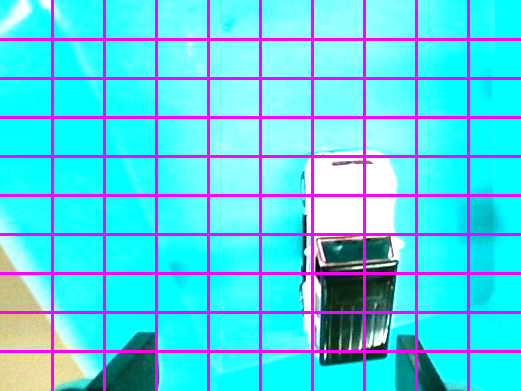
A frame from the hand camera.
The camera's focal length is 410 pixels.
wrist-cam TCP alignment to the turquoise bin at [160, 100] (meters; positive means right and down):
[-0.067, -0.104]
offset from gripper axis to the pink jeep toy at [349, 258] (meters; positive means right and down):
[+0.034, -0.018]
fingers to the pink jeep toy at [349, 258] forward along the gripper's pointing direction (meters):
0.062
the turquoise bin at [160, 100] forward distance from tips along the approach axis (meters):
0.065
